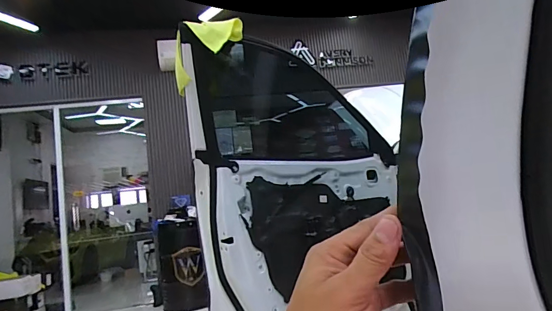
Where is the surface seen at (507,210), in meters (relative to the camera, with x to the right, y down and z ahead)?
(0.159, 0.037, 0.268)

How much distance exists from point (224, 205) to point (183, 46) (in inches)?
23.47

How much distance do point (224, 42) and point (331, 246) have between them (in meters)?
1.20

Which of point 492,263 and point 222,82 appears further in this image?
point 222,82

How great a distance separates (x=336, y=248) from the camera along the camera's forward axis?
0.28 metres

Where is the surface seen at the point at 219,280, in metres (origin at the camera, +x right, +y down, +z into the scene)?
(-0.205, 0.455, 1.426)

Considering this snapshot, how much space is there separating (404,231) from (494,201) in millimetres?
67

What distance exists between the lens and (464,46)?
243 millimetres

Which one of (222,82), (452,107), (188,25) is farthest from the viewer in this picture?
(222,82)

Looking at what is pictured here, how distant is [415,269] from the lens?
262 millimetres

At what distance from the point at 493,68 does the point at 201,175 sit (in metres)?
1.33

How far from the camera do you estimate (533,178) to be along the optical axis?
26.1 centimetres

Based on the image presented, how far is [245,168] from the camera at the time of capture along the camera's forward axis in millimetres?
1529

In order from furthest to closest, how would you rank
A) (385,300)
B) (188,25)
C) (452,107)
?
(188,25), (385,300), (452,107)

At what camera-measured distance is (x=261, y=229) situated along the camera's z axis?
149.7cm

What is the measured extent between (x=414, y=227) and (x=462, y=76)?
0.331ft

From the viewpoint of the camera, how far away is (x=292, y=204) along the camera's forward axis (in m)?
1.62

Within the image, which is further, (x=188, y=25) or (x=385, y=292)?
(x=188, y=25)

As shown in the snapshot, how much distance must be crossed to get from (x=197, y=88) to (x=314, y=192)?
2.135 ft

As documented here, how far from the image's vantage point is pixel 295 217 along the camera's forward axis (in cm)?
161.4

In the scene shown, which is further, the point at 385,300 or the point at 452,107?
the point at 385,300

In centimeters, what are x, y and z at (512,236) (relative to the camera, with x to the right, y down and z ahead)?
(16.4, 5.6, 27.2)

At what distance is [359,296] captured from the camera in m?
0.24
